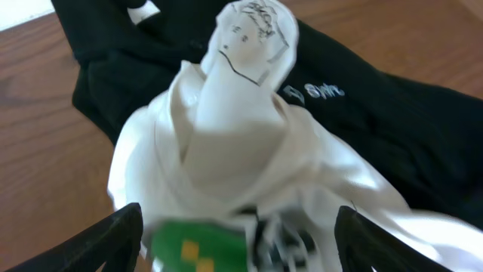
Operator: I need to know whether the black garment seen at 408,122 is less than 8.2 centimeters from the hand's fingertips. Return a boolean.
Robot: false
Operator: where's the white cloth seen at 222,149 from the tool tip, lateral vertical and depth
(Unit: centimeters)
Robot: 0.8 centimeters to the left, 1.4 centimeters up and 3.6 centimeters forward
